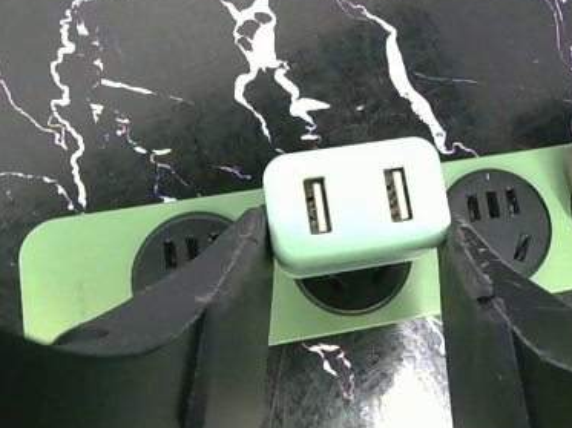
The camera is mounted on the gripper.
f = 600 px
<question>The mint-green plug stays where it is. Does the socket need to be moved left or right to reach it? Format: JSON</question>
<answer>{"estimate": "right"}</answer>
<question>Is the 6 centimetres opening of the gripper wide enough for the mint-green plug? Format: JSON</question>
<answer>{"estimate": true}</answer>
